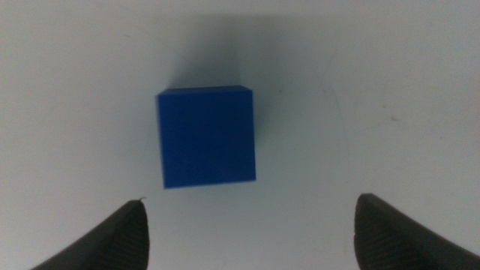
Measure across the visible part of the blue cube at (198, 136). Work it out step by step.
Actual size: about 4.9 cm
Opposite edges: (160, 139), (253, 132)
Size in pixels = sqrt((253 - 160)^2 + (139 - 132)^2) = 93 px
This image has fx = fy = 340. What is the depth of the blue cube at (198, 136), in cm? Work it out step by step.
Distance = focal length * actual size / size in pixels = 340 * 4.9 / 93 = 17.9 cm
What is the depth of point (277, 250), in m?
0.254
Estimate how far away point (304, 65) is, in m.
0.230
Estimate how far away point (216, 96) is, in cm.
17.6
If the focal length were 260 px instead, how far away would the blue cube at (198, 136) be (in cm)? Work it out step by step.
Distance = focal length * actual size / size in pixels = 260 * 4.9 / 93 = 13.7 cm
